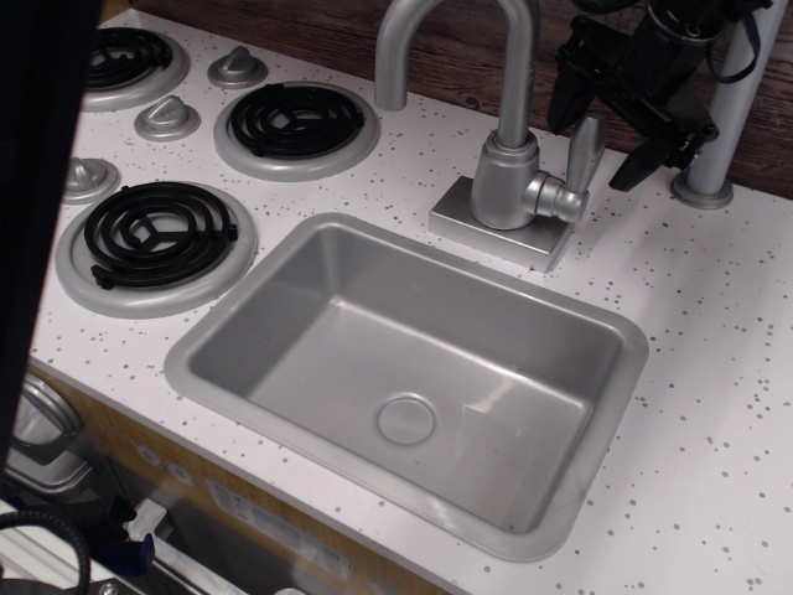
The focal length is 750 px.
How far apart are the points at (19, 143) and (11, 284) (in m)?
0.03
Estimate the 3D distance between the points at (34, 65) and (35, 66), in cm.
0.0
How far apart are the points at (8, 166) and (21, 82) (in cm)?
1.6
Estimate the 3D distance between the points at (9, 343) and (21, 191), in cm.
3.5
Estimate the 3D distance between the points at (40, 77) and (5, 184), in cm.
2.0
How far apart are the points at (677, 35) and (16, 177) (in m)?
0.32
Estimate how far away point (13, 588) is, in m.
0.26
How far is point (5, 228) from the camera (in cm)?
14.0
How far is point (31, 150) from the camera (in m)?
0.14
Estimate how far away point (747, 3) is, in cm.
35.0
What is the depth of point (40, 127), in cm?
13.5
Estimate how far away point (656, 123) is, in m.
0.42
